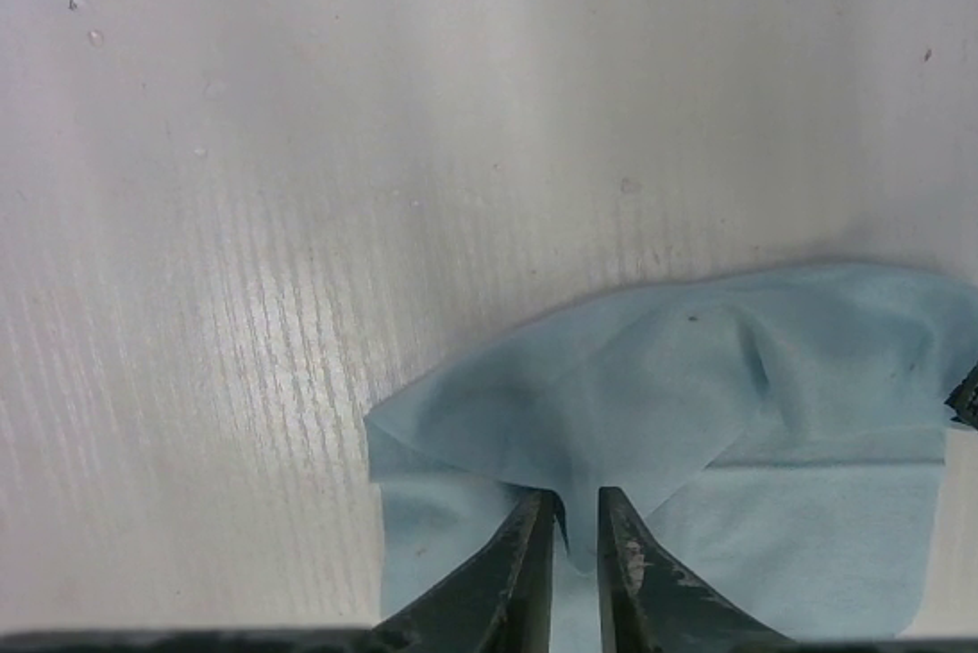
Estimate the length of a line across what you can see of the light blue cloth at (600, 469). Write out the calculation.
True span ≈ 13.1 cm
Opposite edges: (382, 485), (944, 444)
Span in the image = √((944 − 382)² + (485 − 444)²) = 563 px
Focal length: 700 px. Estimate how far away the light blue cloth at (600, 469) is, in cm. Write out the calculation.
Depth = focal length × true span ÷ span in the image = 700 × 13.1 ÷ 563 = 16.3 cm
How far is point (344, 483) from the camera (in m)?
0.149
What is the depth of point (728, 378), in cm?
15.1
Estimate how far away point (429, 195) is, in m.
0.139
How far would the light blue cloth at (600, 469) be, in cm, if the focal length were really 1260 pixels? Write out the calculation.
Depth = focal length × true span ÷ span in the image = 1260 × 13.1 ÷ 563 = 29.3 cm
